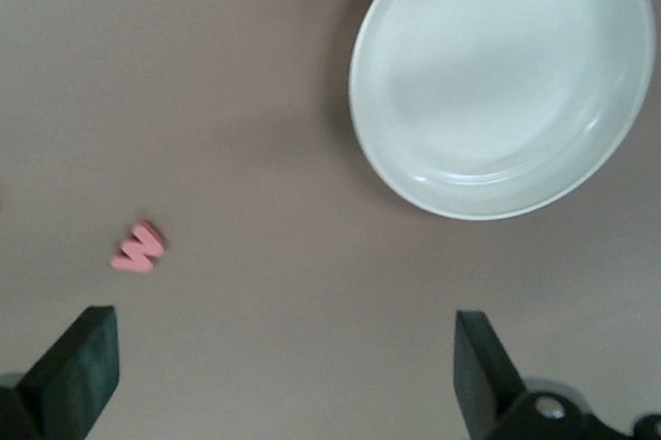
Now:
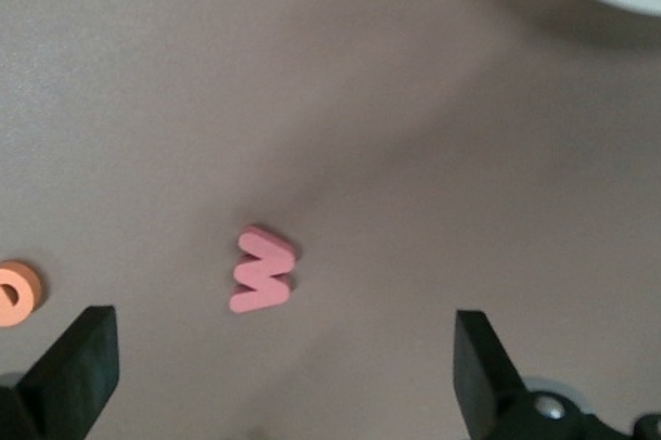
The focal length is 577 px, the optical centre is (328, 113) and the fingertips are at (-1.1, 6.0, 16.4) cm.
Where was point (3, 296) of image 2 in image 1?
out of view
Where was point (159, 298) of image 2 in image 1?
[66, 241]
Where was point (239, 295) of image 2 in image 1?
[119, 258]
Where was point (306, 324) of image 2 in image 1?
[156, 291]
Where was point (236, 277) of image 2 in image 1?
[122, 247]
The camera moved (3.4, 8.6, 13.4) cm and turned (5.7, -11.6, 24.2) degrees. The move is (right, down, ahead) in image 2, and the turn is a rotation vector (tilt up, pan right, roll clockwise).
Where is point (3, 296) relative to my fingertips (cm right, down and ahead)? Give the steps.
In image 1: out of view, so can't triangulate
Estimated depth ≈ 23.1 cm
Right of the camera ≈ -13.2 cm
Down from the camera ≈ 7.4 cm
From the fingertips = (right, down, depth) − fingertips = (-13.2, 7.4, 23.1) − (-1.1, 6.0, 16.4) = (-12.1, 1.4, 6.7) cm
Between the fingers? no
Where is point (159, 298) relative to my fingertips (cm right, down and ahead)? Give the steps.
In image 1: (66, 241)
Lens distortion: small
Corrected for the turn = (66, 241) rotated by (-5.7, 11.6, -24.2) degrees = (271, 363)
Disparity in x = 271 − 159 = 112 px
Pixels from centre = 271 − 328 = -57 px
Depth = (focal length × move right − pixels from centre × move ahead) ÷ disparity = (577 × 3.4 − (-57) × 13.4) ÷ 112 = (1961.8 − (-763.8)) ÷ 112 = 2725.6 ÷ 112 = 24.3 cm
Right of the camera = (x − centre x) × depth ÷ focal length = (159 − 328) × 24.3 ÷ 577 = -7.1 cm
Down from the camera = (y − centre y) × depth ÷ focal length = (298 − 113) × 24.3 ÷ 577 = 7.8 cm
From the fingertips = (right, down, depth) − fingertips = (-7.1, 7.8, 24.3) − (-1.1, 6.0, 16.4) = (-6.0, 1.8, 7.9) cm
Between the fingers? no
